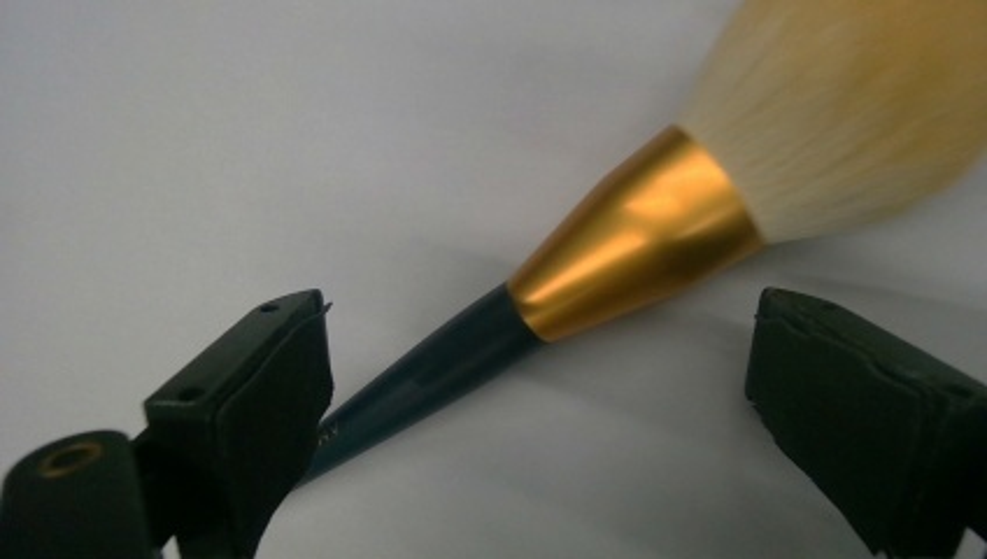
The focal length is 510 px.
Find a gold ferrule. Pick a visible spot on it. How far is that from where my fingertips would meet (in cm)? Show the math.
Where the fingertips would meet: pixel (532, 318), depth ≈ 11.2 cm
Gold ferrule: pixel (659, 227), depth ≈ 9.7 cm
Ahead = object depth - fingertip depth = 9.7 - 11.2 = -1.5 cm
Right of the fingertips ≈ 2.3 cm
Down from the fingertips ≈ -1.9 cm
Total distance = √(ahead² + right² + down²) = √((-1.5)² + 2.3² + (-1.9)²) = 3.3 cm
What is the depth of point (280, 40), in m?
0.155
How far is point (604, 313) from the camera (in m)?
0.105
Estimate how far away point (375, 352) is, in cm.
13.9
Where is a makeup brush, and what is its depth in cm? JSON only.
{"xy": [832, 126], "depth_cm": 8.4}
